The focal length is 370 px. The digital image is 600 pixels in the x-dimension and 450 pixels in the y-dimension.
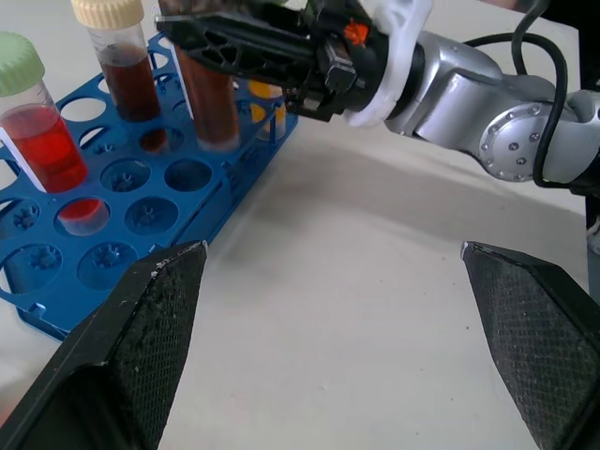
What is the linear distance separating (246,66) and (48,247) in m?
0.142

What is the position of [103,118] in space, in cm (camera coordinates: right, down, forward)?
(-13.2, -7.2, 24.5)

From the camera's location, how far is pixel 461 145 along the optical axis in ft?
0.724

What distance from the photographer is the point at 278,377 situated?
0.202m

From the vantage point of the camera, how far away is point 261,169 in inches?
11.25

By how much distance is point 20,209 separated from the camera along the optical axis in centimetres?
21.5

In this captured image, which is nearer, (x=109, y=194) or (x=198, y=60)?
(x=198, y=60)

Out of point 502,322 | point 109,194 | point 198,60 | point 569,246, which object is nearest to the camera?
point 502,322

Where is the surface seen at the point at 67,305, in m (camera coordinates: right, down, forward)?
(-0.113, 0.038, 0.177)

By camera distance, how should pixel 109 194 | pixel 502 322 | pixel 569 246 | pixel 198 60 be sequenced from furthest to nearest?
1. pixel 569 246
2. pixel 109 194
3. pixel 198 60
4. pixel 502 322

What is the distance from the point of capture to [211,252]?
0.806 feet

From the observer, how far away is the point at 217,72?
186 millimetres

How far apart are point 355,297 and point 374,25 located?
15.5cm

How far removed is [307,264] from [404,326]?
7.2 centimetres

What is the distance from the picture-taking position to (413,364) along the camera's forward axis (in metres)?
0.213

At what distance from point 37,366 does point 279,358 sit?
12.9 cm

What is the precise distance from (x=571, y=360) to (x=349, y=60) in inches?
5.79

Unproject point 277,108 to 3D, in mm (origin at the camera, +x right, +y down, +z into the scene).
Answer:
(-17, -89, 278)

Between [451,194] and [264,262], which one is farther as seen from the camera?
[451,194]

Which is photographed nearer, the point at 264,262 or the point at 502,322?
the point at 502,322

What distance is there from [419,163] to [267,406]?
22.6 centimetres

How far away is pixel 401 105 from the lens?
0.210 m

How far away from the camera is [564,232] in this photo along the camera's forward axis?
0.937 feet
